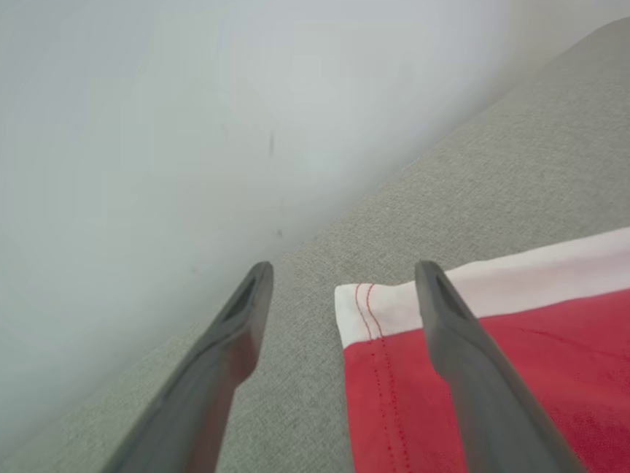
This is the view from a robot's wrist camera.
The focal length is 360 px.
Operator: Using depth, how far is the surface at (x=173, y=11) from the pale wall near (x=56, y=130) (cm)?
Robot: 11.5 cm
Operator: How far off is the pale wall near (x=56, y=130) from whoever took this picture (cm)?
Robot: 24.8 cm
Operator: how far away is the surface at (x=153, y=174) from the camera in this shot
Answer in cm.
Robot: 29.5 cm
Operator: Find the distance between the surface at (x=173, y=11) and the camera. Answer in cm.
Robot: 25.7 cm
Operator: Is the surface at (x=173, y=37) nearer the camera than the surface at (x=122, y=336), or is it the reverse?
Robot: the surface at (x=173, y=37)
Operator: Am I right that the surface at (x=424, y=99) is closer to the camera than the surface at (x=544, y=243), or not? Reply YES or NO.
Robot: NO
